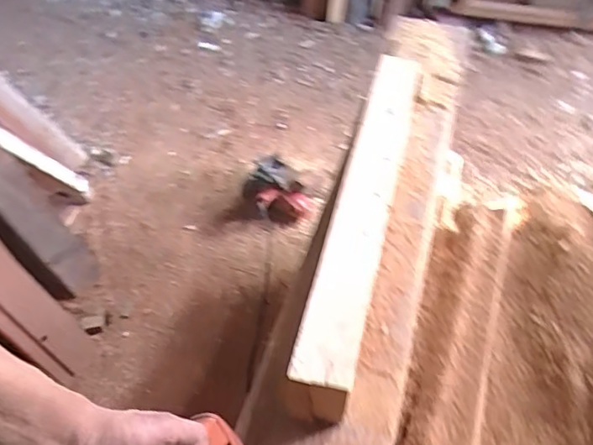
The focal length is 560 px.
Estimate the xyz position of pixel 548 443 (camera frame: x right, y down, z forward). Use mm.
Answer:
(390, 343, 869)

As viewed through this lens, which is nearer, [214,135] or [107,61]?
[214,135]

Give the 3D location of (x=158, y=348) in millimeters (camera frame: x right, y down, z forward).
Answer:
(-401, 367, 1625)

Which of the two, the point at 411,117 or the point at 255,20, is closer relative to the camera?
the point at 411,117

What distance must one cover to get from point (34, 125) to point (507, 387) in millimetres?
1570

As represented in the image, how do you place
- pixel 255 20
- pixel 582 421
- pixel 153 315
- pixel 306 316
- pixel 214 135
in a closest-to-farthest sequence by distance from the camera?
pixel 306 316, pixel 582 421, pixel 153 315, pixel 214 135, pixel 255 20

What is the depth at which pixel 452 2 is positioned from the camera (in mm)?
2605

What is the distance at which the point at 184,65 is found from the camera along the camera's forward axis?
2.62m

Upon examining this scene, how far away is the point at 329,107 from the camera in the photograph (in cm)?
247.8

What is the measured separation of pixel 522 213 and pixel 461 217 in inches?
12.19

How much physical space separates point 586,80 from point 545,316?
5.614ft

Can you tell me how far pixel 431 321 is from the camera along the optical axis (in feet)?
3.41

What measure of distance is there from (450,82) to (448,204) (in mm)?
316

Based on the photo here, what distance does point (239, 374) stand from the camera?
159.2 centimetres

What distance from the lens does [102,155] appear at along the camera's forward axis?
211.7 centimetres

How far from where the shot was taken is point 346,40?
2660 millimetres

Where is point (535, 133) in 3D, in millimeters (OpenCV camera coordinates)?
(987, -366, 2313)

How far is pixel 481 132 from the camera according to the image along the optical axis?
90.44 inches

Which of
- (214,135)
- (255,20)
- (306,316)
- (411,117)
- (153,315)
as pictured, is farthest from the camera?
(255,20)

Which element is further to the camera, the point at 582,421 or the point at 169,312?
the point at 169,312

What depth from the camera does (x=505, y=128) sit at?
91.77 inches

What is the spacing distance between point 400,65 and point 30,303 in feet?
3.52

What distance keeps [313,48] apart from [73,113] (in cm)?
112.9
